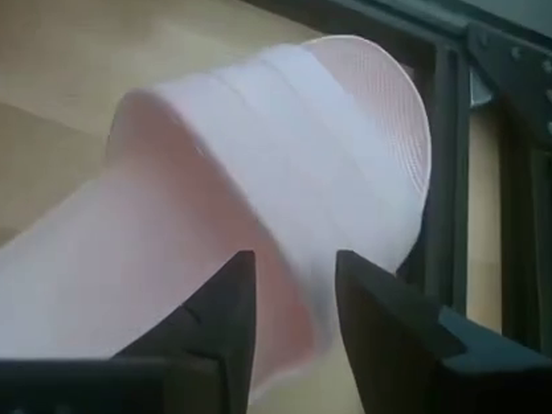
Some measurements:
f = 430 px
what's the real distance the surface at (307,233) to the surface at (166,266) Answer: 4.5 cm.
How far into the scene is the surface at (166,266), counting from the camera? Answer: 13.0 cm.
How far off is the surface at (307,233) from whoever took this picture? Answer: 12.1 cm.
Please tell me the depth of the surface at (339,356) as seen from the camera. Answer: 17.2 cm.
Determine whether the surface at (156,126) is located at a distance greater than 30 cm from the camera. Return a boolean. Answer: False
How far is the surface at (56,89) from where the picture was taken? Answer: 16.7 cm.
